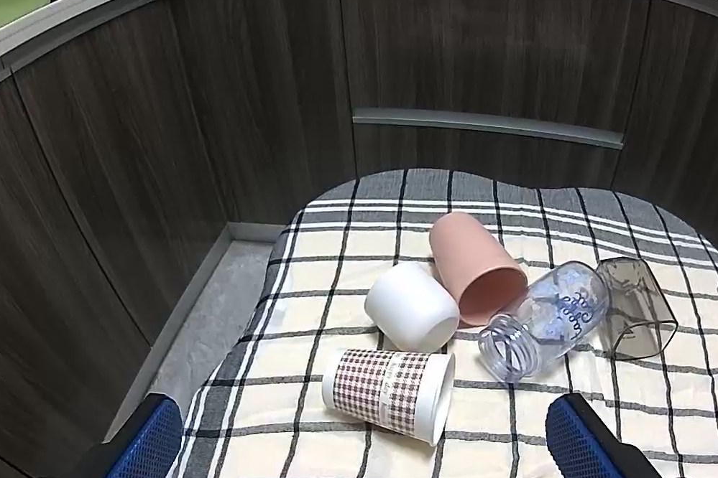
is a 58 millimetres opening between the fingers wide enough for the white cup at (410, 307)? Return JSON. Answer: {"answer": false}
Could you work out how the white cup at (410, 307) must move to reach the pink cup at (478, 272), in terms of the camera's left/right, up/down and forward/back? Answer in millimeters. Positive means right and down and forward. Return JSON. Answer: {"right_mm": 60, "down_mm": -29, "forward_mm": 10}
